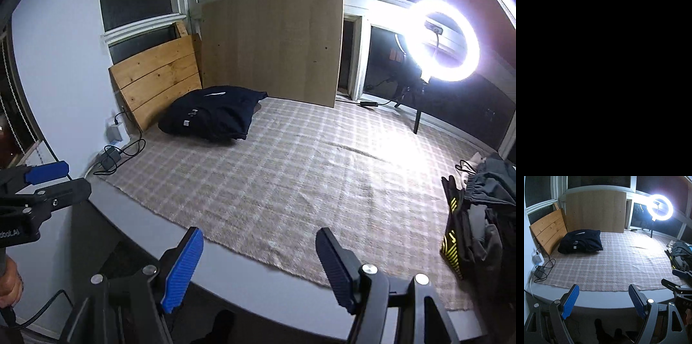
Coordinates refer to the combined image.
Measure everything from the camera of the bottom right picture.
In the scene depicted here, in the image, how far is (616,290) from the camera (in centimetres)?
32.4

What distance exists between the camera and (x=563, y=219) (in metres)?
0.626

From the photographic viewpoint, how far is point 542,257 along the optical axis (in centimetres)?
39.7

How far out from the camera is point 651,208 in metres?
0.555

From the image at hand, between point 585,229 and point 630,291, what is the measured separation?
0.607 metres

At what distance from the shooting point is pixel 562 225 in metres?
0.613

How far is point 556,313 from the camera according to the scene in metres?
0.048

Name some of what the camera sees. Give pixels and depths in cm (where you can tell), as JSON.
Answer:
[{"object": "ring light", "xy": [661, 207]}, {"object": "checked cloth", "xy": [611, 264], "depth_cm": 43.0}, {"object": "charger", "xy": [539, 272], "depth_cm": 32.8}, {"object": "wood boards", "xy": [549, 230], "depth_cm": 45.7}, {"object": "bench", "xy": [605, 304], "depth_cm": 28.1}, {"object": "upright panel", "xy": [596, 210], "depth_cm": 60.1}]

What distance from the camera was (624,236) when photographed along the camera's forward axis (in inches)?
25.38

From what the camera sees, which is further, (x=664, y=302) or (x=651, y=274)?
(x=651, y=274)

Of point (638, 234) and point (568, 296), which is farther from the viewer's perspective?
point (638, 234)

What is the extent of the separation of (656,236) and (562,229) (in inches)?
38.18

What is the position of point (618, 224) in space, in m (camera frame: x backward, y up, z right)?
(-0.678, 0.323, 0.094)

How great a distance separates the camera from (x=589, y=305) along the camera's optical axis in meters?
0.271

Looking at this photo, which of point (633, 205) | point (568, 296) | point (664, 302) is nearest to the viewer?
point (568, 296)

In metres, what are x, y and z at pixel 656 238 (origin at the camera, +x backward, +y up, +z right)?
(-0.709, 0.236, 0.521)

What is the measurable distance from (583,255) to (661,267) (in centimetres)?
50.5

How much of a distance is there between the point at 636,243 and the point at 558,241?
64.7 cm
